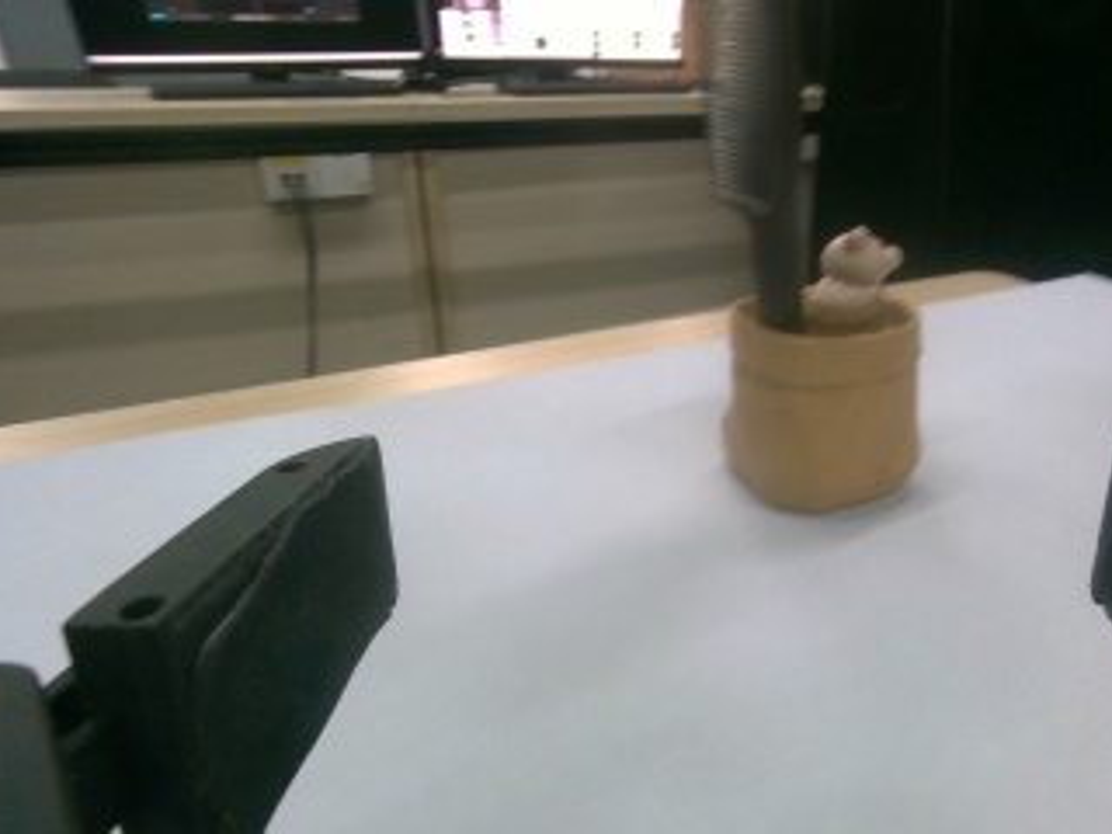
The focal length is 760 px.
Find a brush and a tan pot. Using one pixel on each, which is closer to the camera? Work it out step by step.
Brush: pixel (755, 57), depth ≈ 23.8 cm
Tan pot: pixel (821, 408), depth ≈ 28.7 cm
Comparison: 23.8 < 28.7
Answer: brush
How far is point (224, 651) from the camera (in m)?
0.061
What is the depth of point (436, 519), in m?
0.305
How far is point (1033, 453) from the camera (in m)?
0.364
